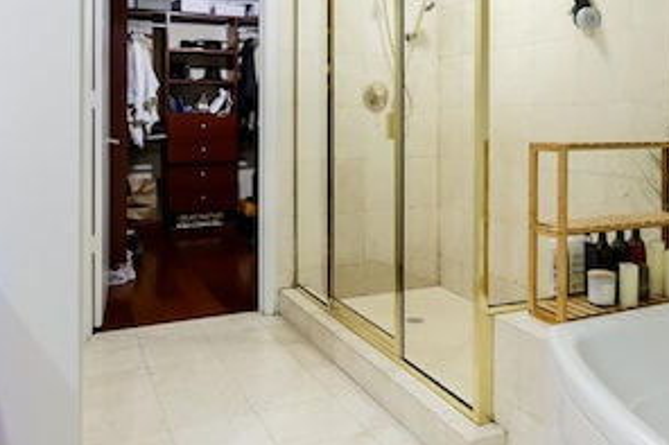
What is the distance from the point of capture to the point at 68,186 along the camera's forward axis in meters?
1.51

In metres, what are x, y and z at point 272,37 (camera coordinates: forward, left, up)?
(3.34, 0.34, 1.03)

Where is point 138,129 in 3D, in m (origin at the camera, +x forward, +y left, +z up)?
(5.23, 1.63, 0.81)

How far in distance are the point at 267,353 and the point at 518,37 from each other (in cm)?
190

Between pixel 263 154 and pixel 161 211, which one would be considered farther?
pixel 161 211

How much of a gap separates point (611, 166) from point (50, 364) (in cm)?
212

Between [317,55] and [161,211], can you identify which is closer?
[317,55]

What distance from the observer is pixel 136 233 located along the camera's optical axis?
539 centimetres

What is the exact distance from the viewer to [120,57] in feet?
12.4

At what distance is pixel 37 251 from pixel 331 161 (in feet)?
6.60

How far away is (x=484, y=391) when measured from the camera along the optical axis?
2018 millimetres

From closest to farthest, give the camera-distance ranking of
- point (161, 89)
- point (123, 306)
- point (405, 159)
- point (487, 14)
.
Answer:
point (487, 14) < point (405, 159) < point (123, 306) < point (161, 89)

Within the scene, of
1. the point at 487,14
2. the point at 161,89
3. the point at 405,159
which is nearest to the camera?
the point at 487,14

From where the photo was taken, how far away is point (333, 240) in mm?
3324

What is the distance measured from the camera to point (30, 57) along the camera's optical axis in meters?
1.43

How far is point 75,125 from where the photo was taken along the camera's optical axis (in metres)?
1.50

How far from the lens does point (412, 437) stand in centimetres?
226

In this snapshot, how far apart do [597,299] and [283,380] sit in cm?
137

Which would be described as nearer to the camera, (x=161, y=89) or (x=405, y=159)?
(x=405, y=159)

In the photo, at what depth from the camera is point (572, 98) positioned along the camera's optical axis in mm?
2655

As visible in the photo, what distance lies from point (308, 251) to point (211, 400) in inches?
46.0

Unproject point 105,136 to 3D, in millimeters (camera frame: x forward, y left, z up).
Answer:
(3297, 1204, 471)

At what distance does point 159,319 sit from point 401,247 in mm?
1401
